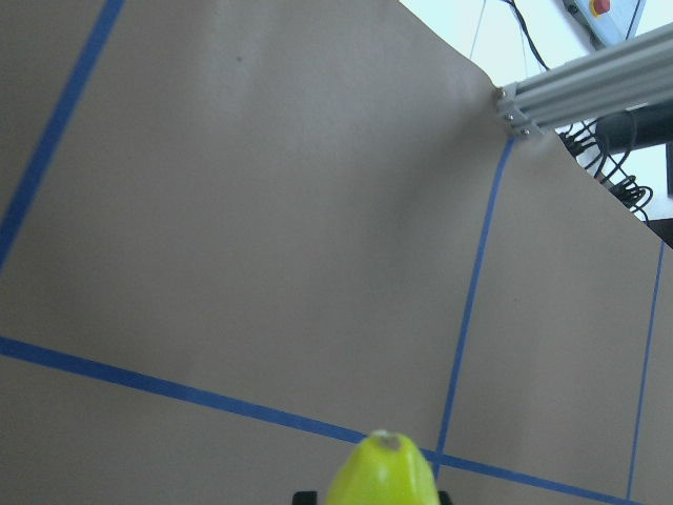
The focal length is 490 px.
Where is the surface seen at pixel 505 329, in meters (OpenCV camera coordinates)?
(0.188, 0.084, 0.545)

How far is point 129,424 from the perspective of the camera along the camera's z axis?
323 millimetres

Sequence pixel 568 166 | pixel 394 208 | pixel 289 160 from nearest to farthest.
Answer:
pixel 289 160, pixel 394 208, pixel 568 166

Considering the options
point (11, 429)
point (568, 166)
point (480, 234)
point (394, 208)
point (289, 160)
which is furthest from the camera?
point (568, 166)

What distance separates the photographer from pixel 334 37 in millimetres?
431

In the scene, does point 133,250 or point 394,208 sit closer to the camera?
point 133,250

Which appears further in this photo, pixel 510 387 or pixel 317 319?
pixel 510 387

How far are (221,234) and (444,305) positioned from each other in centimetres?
24.2

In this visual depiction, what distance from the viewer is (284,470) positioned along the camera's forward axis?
1.261 feet

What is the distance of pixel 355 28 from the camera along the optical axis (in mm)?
445

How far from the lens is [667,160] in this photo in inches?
40.49

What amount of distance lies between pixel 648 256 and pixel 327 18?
61.4 cm

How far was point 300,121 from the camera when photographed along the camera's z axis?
1.337 feet

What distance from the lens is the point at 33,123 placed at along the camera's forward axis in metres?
0.301

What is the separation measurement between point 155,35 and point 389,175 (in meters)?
0.227

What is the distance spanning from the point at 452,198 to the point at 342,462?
0.910ft

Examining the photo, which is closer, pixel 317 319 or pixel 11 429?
pixel 11 429

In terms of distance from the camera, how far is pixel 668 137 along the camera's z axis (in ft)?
2.597

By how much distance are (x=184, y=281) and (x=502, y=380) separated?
1.203 feet

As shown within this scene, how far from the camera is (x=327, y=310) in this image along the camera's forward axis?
41.4 centimetres

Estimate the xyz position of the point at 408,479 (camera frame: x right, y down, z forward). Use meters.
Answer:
(0.026, 0.082, 0.177)

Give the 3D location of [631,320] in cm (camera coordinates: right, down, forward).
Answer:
(42.7, 9.5, 70.5)

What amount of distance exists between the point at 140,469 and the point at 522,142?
510 mm
